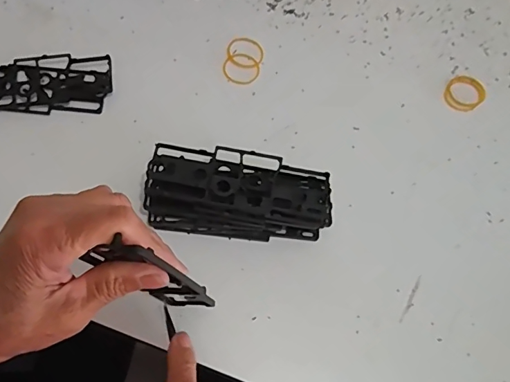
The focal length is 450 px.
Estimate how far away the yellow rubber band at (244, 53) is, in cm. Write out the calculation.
Edge pixels: (226, 52), (264, 52)
True size ≈ 3.2 cm
Size in pixels = 264 − 226 = 38 px
Depth = focal length × true size / size in pixels = 450 × 3.2 / 38 = 37.9 cm
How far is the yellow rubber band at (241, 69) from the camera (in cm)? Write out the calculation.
Edge pixels: (222, 69), (260, 69)
True size ≈ 3.2 cm
Size in pixels = 260 − 222 = 38 px
Depth = focal length × true size / size in pixels = 450 × 3.2 / 38 = 37.9 cm
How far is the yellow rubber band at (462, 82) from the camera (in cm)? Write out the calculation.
Edge pixels: (443, 93), (486, 93)
True size ≈ 3.5 cm
Size in pixels = 486 − 443 = 43 px
Depth = focal length × true size / size in pixels = 450 × 3.5 / 43 = 36.6 cm
